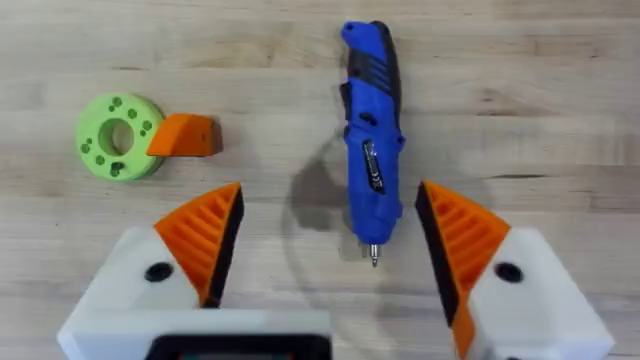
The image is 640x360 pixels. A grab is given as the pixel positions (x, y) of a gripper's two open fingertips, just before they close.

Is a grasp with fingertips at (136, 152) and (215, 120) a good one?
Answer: Yes

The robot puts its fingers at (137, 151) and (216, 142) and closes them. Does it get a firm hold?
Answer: Yes

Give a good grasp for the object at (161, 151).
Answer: [[174, 91], [184, 182]]

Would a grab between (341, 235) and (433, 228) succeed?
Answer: No

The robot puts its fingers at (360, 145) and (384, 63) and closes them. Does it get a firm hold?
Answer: No

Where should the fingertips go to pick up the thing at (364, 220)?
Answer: [[333, 137], [414, 131]]

